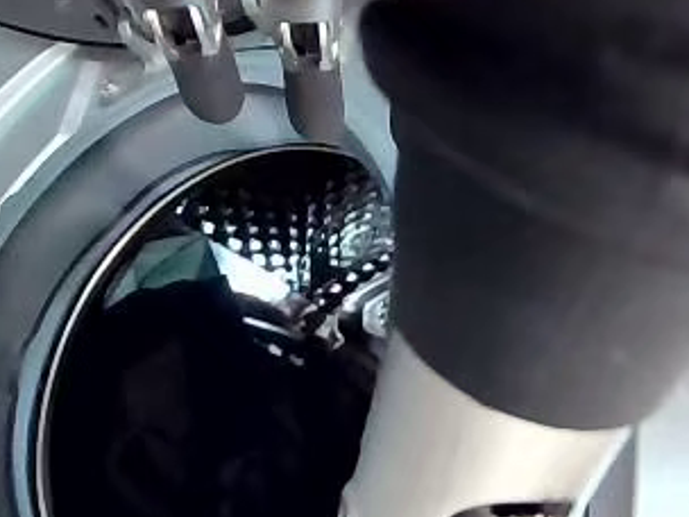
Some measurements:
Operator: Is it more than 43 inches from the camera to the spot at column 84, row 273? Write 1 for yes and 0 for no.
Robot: 0
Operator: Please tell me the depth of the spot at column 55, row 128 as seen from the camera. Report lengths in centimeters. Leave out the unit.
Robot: 45.6
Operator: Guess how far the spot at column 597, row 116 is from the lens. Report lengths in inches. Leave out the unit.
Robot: 2.1
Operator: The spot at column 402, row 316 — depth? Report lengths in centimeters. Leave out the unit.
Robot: 7.8
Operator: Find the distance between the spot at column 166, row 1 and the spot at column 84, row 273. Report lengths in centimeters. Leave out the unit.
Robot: 33.6
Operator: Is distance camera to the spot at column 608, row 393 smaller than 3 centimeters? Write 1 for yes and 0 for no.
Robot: 0
